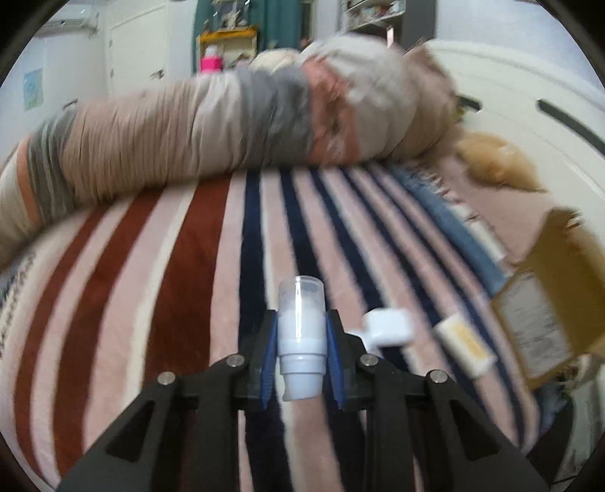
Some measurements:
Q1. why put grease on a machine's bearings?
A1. It cuts friction and wear between the moving parts.

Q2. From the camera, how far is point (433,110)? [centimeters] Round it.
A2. about 43cm

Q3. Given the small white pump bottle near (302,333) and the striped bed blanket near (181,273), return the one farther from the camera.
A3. the striped bed blanket

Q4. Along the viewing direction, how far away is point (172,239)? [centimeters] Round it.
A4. about 32cm

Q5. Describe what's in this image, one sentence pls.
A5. A gripper holds a small white container with a clear cap over a bed with a striped cover, with a few small items, an open cardboard box and a long rolled quilt around it.

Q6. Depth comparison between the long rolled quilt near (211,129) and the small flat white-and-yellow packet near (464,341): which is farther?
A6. the long rolled quilt

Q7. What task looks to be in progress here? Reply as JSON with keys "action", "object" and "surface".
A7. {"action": "holding", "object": "small white container with clear cap", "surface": "striped bed cover"}

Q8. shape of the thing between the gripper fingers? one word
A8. Cylindrical

